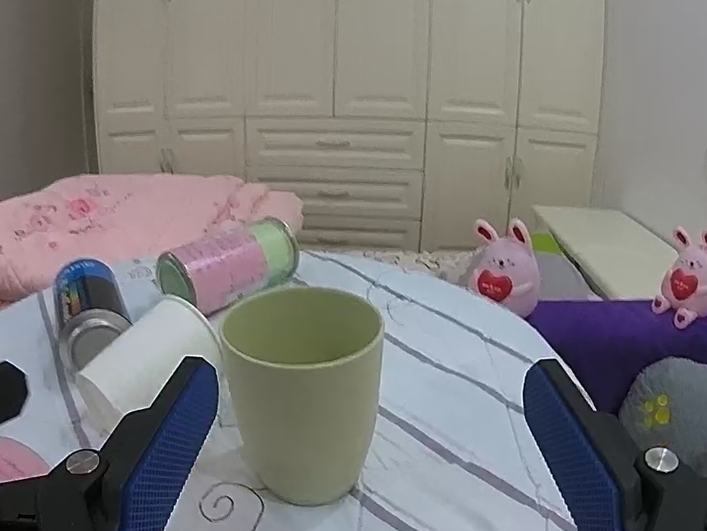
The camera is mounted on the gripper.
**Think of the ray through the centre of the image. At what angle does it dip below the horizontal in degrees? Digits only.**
22

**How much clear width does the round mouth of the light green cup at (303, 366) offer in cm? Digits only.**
7.2

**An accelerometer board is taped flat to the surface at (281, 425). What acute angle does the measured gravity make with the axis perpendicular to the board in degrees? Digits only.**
86

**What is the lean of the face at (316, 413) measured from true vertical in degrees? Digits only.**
4

